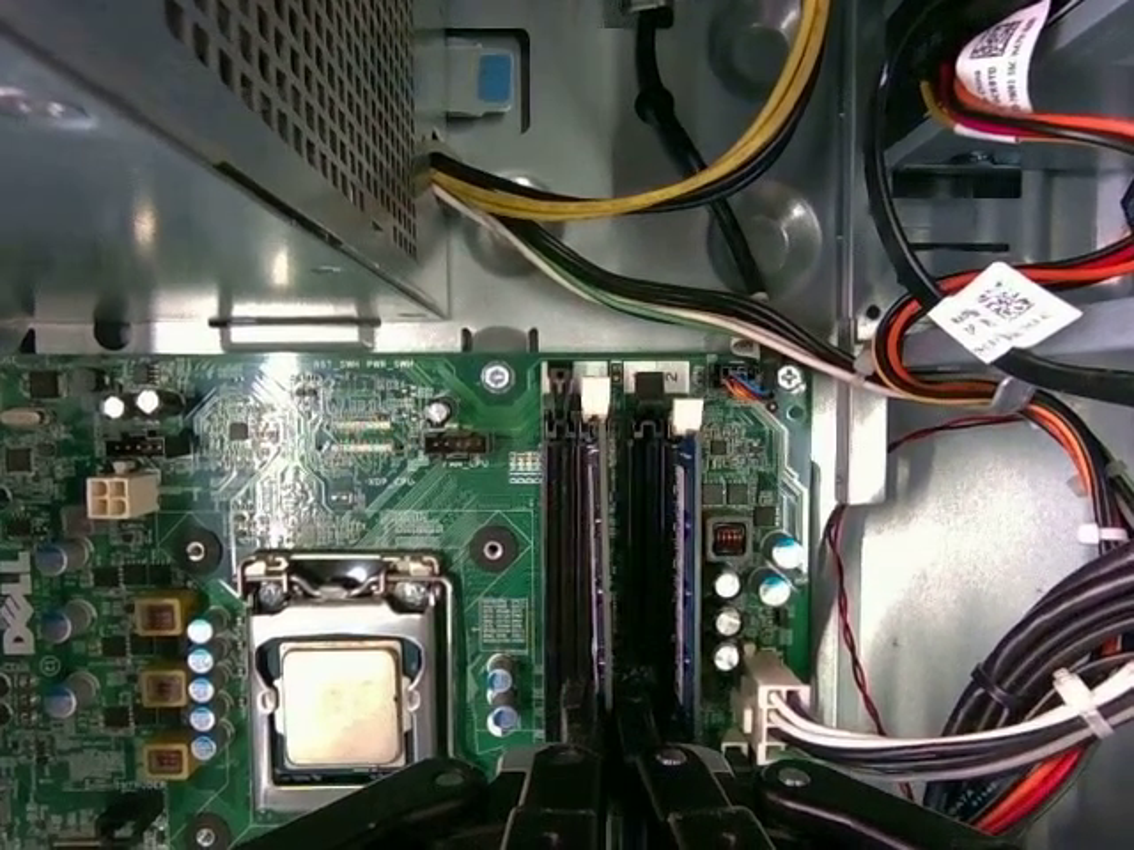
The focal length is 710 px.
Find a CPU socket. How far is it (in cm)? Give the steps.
Position in the image: (348, 627)
Edges: (250, 684), (453, 671)
Apparent size = √((453 − 250)² + (684 − 671)²) = 203 px
Real size ≈ 5.0 cm
Distance = focal length × real size / apparent size = 710 × 5.0 / 203 = 17.5 cm
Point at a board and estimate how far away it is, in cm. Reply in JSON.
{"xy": [302, 452], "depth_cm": 17.6}
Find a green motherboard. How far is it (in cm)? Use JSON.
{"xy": [186, 707], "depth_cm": 17.6}
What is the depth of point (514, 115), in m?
0.18
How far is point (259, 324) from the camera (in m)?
0.18
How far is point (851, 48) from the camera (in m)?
0.18
